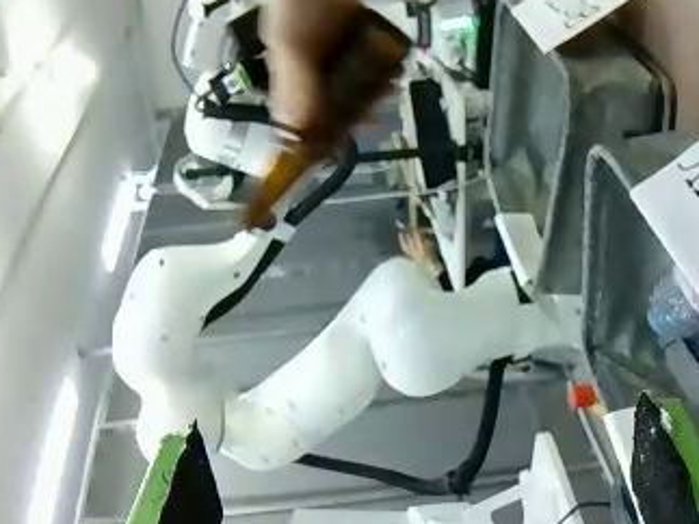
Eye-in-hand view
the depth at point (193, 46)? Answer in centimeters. Point (193, 46) sits about 82.6 centimeters away.
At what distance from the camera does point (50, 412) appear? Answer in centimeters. Its depth is about 340.4 centimeters.
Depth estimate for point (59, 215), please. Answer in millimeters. About 3876 millimeters from the camera.
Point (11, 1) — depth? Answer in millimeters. 3473 millimeters, roughly.
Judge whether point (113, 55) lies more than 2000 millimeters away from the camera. yes
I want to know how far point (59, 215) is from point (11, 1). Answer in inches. Around 43.9 inches, point to point.
